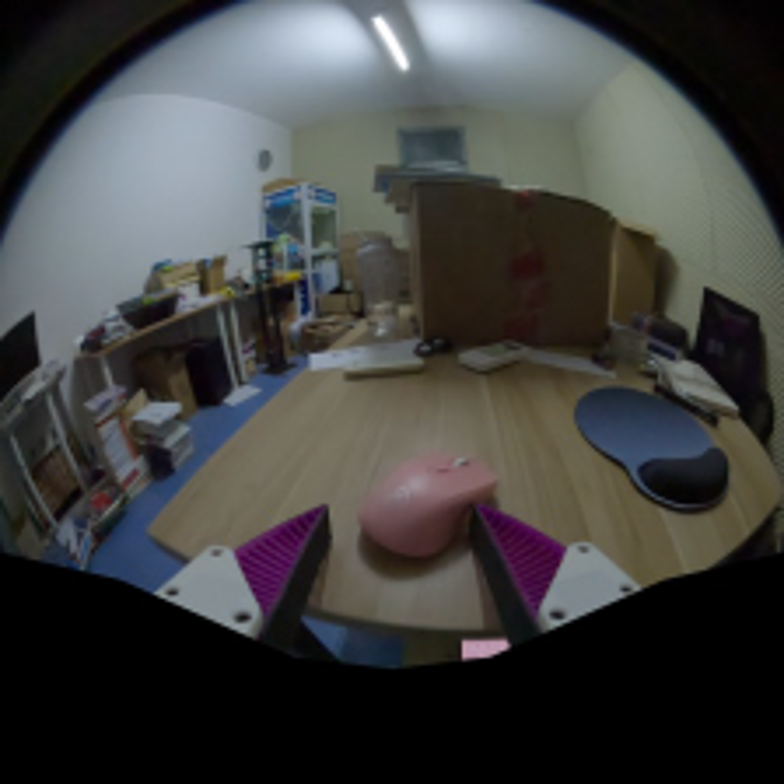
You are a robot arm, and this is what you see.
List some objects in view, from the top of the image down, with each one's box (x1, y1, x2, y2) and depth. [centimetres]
1. cardboard box: [410, 182, 612, 346]; 50.1 cm
2. white shelving unit: [262, 182, 340, 318]; 287.0 cm
3. clear plastic bottle: [357, 238, 399, 340]; 60.9 cm
4. cardboard box: [200, 256, 228, 294]; 204.1 cm
5. cardboard box: [147, 262, 200, 290]; 170.8 cm
6. cardboard box: [315, 290, 364, 318]; 309.6 cm
7. black computer tower: [186, 336, 231, 406]; 188.1 cm
8. cardboard box: [133, 346, 196, 420]; 158.7 cm
9. stack of books: [133, 402, 192, 480]; 125.1 cm
10. pink computer mouse: [357, 452, 497, 556]; 17.3 cm

